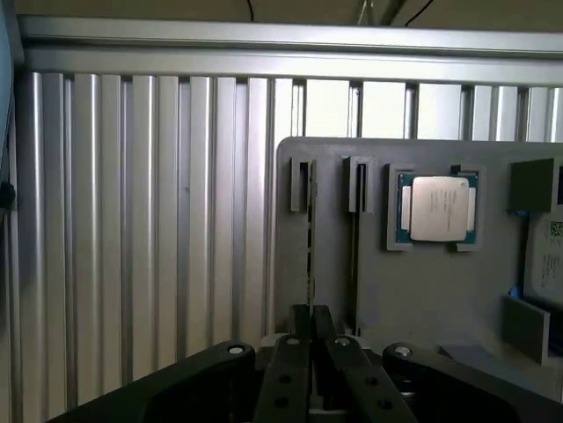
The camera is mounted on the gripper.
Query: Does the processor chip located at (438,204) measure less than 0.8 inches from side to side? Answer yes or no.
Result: No.
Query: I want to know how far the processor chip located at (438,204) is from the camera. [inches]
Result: 8.8 inches.
